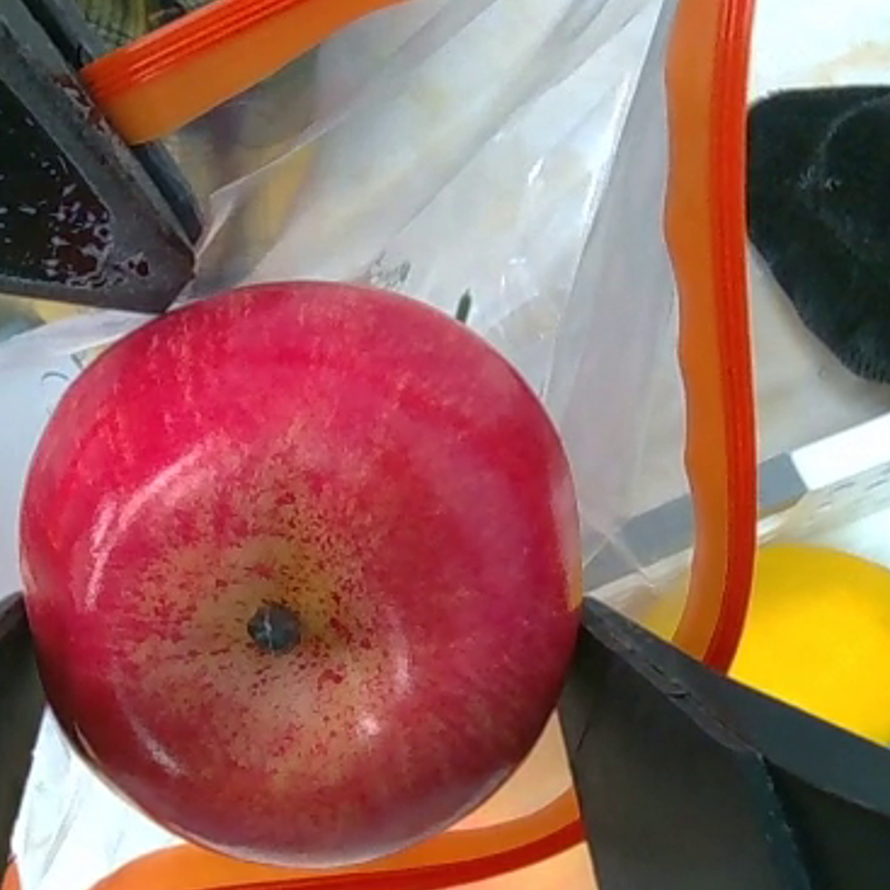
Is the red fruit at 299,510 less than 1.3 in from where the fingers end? No.
